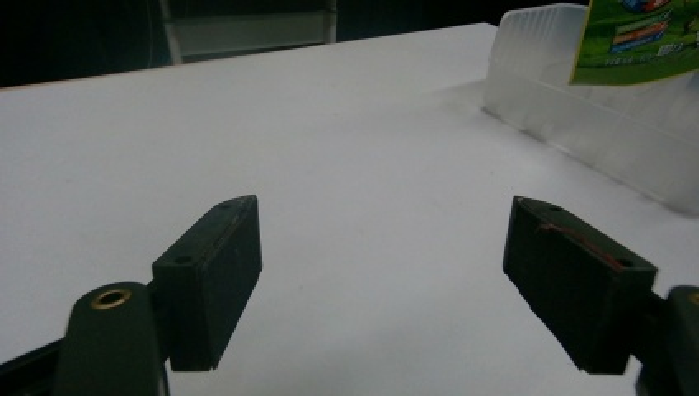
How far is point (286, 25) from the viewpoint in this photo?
1.633 metres

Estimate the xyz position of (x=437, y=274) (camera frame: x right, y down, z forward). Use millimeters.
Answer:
(52, 45, 208)

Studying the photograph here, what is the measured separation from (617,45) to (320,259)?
0.298 meters

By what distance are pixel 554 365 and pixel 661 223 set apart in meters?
0.168

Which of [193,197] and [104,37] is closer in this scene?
[193,197]

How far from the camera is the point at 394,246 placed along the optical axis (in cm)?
22.2

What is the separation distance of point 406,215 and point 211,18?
1.557 metres

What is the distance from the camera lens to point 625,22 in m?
0.280

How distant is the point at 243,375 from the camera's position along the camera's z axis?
158 millimetres

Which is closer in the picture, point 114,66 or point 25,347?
point 25,347

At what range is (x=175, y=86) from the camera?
0.371 metres

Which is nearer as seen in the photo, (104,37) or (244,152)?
(244,152)

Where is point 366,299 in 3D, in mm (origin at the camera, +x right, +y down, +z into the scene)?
(10, 55, 192)

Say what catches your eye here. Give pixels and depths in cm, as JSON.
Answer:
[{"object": "tub", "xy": [594, 106], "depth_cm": 29.0}]

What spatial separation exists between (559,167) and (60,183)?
1.269 feet

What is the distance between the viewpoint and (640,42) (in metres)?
0.289

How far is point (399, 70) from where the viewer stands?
1.490ft

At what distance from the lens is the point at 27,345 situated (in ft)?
0.528
